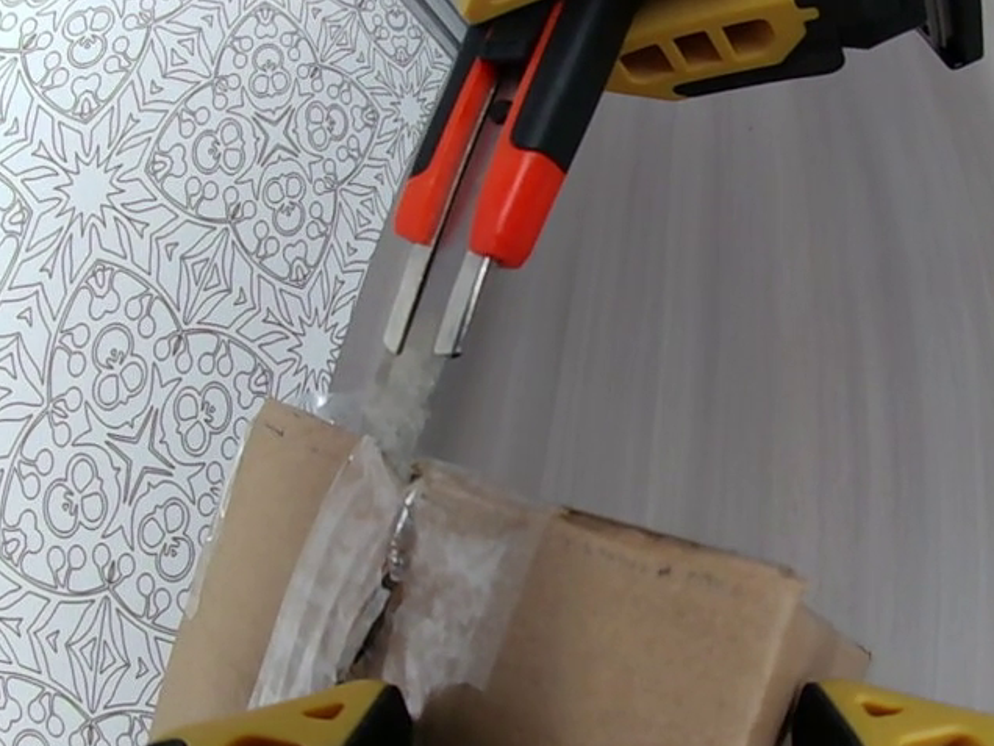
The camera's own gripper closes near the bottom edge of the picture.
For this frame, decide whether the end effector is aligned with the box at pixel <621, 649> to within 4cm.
Yes.

